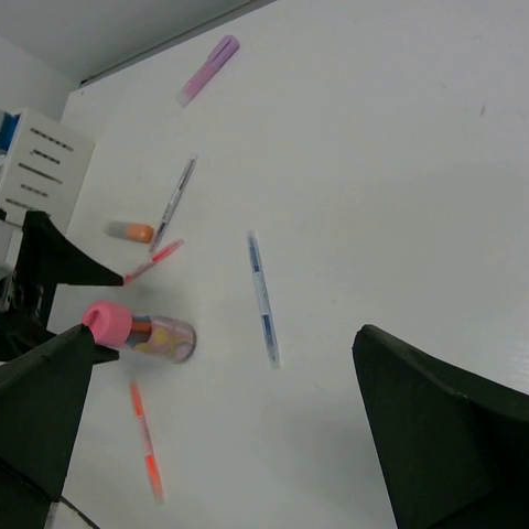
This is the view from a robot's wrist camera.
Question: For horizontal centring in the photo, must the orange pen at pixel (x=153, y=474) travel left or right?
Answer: Right

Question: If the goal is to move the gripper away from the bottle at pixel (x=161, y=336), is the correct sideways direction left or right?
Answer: Right

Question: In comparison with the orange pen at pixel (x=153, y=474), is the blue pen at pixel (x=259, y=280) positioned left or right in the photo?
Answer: Right

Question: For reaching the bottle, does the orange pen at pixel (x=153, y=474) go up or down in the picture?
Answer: Up

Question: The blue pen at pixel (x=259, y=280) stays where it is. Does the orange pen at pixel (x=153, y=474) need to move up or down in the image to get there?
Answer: Up

